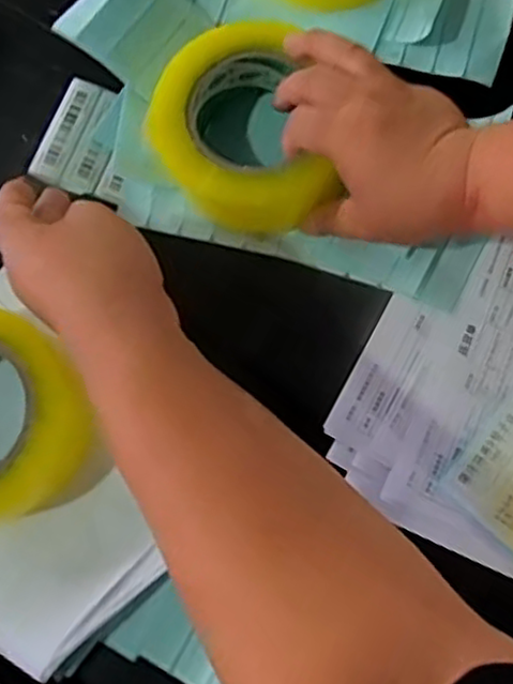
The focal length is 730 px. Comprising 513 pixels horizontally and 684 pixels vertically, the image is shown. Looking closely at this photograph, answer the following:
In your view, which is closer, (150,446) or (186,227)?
(150,446)

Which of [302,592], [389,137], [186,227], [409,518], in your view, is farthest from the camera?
[186,227]

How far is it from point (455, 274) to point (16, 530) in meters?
0.319

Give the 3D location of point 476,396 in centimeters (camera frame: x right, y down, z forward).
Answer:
(13.8, 3.4, 44.7)

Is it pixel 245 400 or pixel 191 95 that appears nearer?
pixel 245 400

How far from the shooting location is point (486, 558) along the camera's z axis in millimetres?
436

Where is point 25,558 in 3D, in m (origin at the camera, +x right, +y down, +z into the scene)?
(-0.139, 0.130, 0.477)

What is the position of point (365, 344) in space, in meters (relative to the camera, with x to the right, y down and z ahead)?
(0.071, 0.001, 0.464)

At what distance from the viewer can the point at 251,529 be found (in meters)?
0.305

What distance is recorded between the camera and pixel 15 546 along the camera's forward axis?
479 mm

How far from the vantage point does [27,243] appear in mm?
382

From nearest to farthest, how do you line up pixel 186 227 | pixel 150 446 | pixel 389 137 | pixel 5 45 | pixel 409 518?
pixel 150 446 → pixel 389 137 → pixel 409 518 → pixel 186 227 → pixel 5 45

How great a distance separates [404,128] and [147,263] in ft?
0.530

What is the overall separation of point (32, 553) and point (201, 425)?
0.207 meters

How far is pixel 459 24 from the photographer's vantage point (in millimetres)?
492

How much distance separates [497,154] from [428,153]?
4.4 centimetres

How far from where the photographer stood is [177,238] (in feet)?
1.627

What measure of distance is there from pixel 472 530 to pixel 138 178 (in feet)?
1.040

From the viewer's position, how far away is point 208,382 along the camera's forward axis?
34.6cm

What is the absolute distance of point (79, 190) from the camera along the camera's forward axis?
50.3 centimetres

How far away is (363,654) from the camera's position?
283 millimetres

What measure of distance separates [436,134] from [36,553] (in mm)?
349

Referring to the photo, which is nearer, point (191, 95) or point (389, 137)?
point (389, 137)
